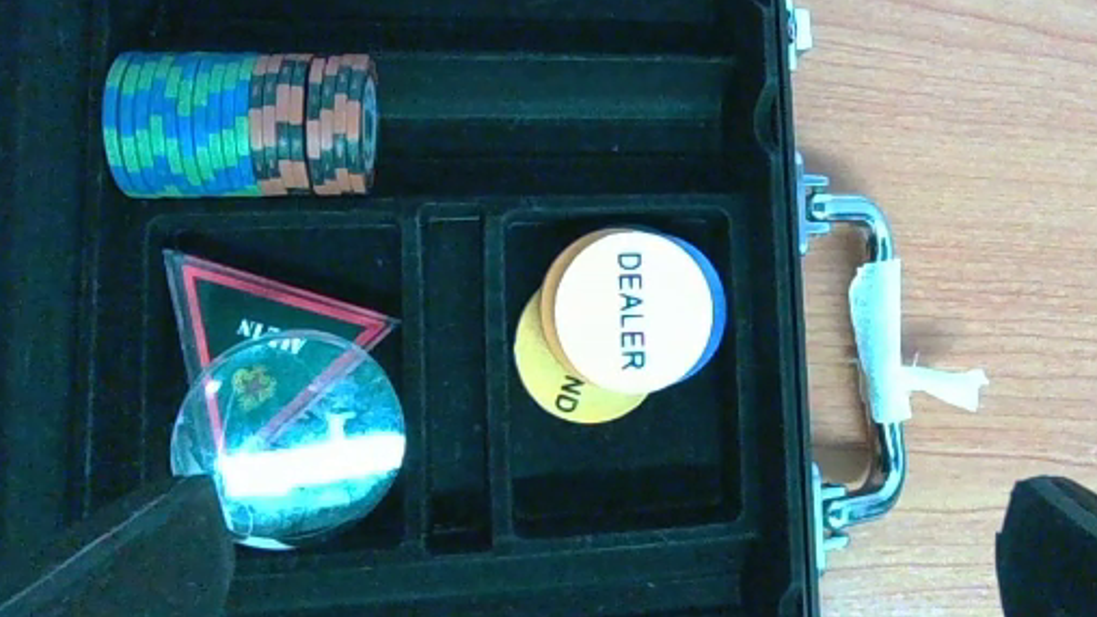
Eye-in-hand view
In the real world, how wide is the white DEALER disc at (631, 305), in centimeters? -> 4.7 centimeters
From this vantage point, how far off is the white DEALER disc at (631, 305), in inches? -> 9.7 inches
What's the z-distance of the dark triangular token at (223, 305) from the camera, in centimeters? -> 24.0 centimeters
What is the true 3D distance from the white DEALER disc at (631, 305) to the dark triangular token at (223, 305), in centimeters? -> 11.7 centimeters
